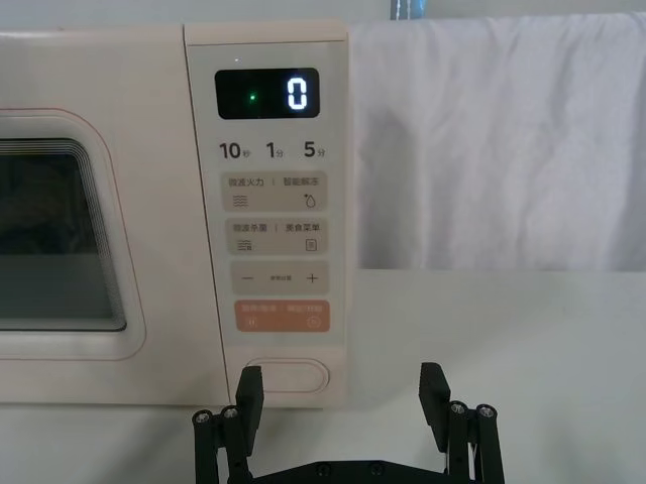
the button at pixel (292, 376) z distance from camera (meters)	0.262
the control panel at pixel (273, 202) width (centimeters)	7.9
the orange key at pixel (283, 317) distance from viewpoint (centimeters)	24.6
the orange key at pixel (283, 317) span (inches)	2.3
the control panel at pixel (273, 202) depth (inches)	8.6
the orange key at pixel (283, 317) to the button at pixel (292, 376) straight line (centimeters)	4.6
